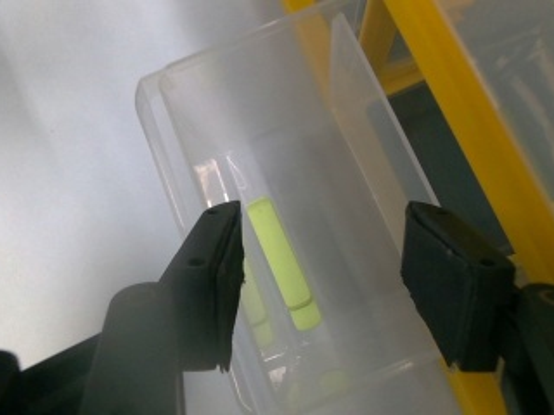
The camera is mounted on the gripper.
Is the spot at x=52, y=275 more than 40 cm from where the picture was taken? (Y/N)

N

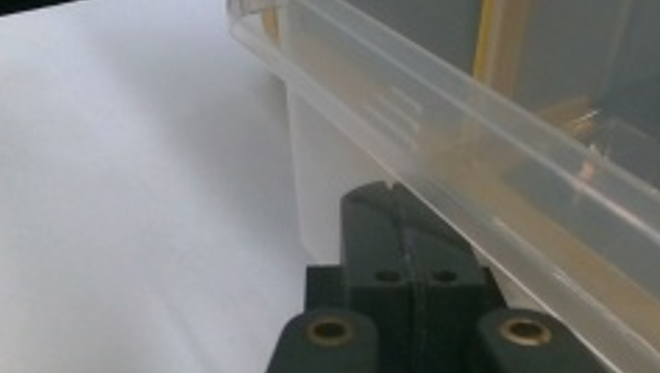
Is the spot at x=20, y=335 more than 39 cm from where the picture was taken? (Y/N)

N

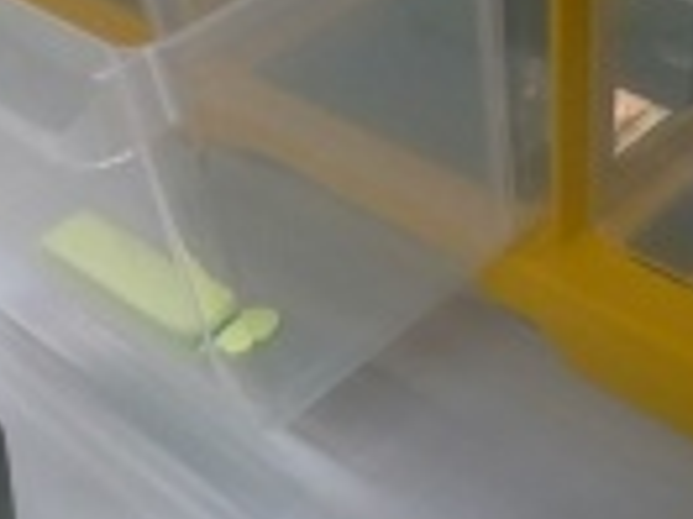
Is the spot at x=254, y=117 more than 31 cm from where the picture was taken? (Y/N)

N

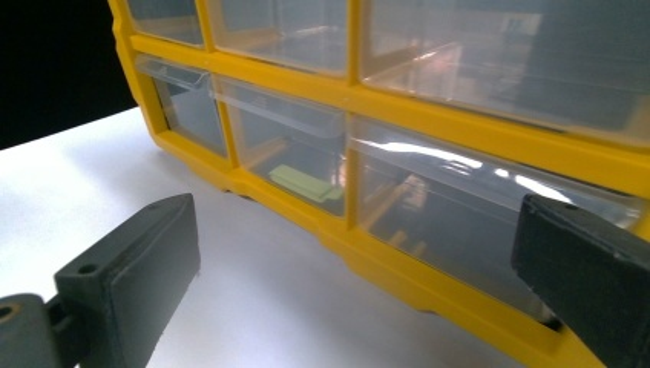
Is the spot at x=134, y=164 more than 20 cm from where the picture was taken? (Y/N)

Y

